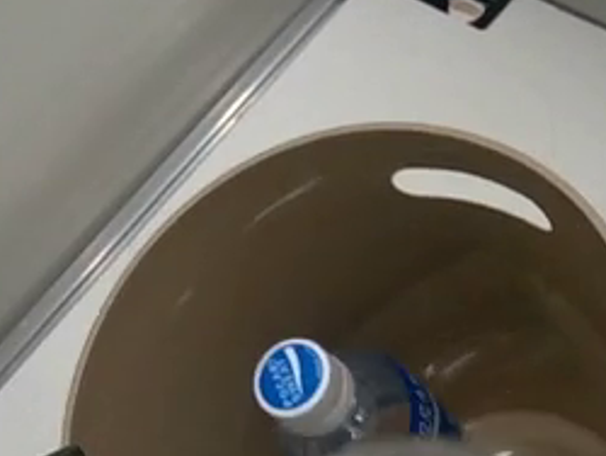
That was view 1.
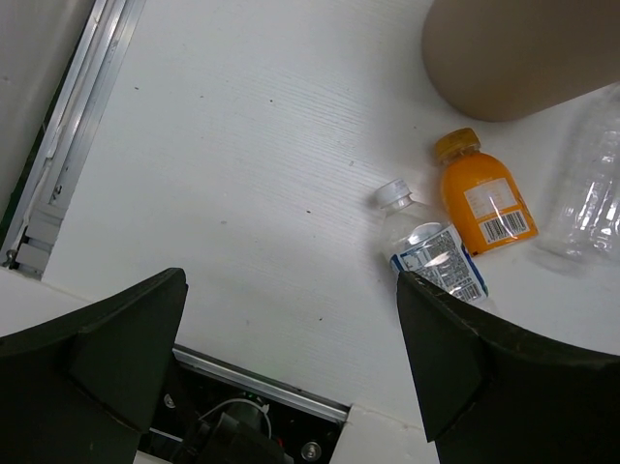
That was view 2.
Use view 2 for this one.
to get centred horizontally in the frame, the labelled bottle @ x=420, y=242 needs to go left.
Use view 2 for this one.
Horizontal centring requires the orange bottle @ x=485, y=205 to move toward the left.
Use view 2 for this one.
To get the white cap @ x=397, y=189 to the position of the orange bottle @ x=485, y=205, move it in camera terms 71 millimetres to the right, 16 millimetres down and 20 millimetres back.
